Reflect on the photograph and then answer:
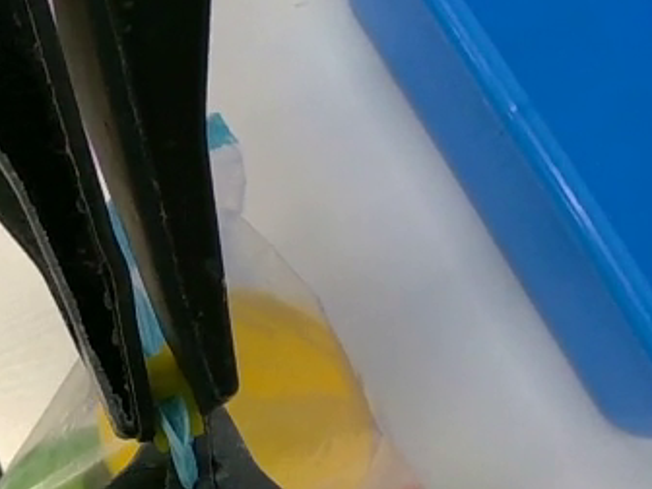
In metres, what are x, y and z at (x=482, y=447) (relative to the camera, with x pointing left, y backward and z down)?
(-0.085, -0.427, 0.112)

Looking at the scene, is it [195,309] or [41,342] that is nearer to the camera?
[195,309]

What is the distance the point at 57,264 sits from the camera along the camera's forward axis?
0.291 ft

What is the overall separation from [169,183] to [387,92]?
1.361 feet

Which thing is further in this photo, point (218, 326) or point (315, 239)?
point (315, 239)

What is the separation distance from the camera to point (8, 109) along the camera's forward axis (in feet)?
0.257

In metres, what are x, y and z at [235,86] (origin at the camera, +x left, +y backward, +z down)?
(0.057, -0.477, -0.097)

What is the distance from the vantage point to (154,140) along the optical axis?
0.285 ft

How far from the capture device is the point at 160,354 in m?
0.106

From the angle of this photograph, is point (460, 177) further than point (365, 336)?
Yes

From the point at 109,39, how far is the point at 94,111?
1.3 centimetres

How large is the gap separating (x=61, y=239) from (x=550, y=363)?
1.315 ft

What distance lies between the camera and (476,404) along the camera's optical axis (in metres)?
0.434

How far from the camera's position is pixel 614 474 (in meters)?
0.434

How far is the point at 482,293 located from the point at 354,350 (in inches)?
3.28

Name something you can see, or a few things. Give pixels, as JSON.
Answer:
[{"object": "yellow fruit", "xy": [292, 375]}]

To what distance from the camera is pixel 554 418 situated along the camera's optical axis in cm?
43.9

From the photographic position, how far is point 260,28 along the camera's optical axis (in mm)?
493
